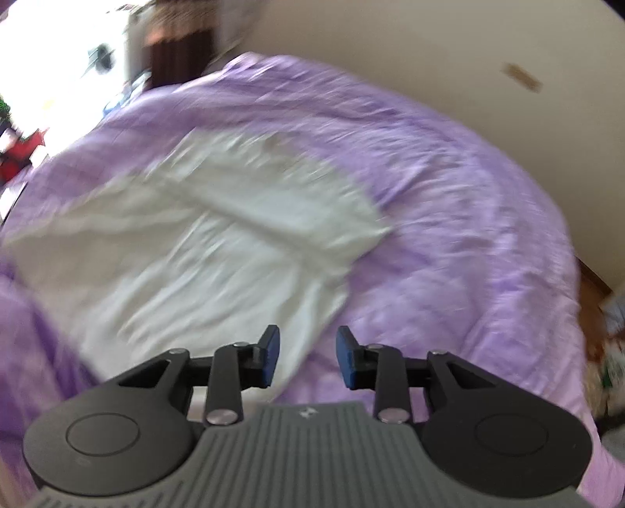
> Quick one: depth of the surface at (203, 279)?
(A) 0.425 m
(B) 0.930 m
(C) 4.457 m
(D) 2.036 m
(A) 0.425 m
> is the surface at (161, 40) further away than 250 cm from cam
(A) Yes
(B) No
(B) No
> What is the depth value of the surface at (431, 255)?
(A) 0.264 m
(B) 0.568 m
(B) 0.568 m
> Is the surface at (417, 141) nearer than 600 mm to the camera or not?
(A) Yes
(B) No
(B) No
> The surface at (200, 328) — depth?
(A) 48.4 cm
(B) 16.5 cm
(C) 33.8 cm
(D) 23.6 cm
(C) 33.8 cm
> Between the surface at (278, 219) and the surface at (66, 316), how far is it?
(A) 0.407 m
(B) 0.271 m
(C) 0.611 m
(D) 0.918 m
(A) 0.407 m
